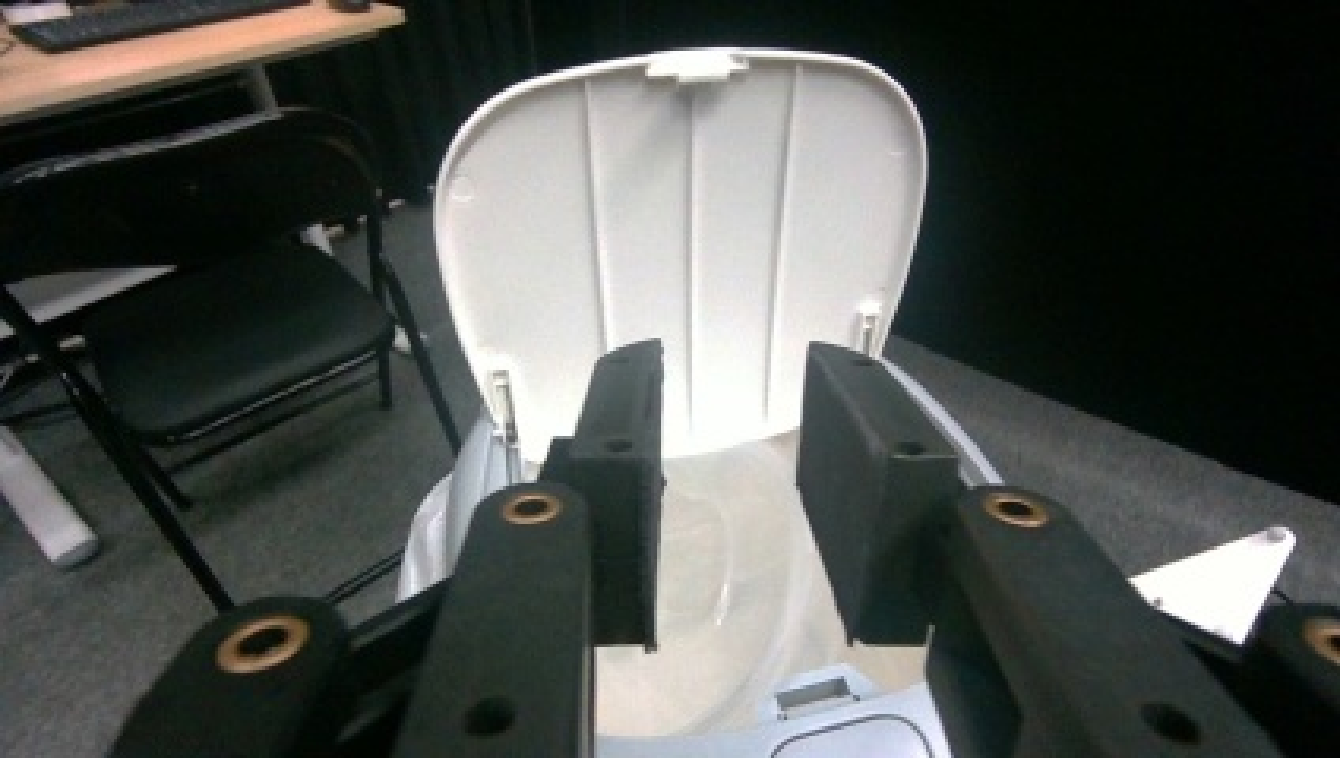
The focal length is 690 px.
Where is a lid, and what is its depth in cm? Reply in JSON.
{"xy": [681, 191], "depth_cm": 22.5}
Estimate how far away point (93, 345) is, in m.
0.989
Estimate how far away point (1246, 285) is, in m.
1.049
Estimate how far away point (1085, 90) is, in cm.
104.4
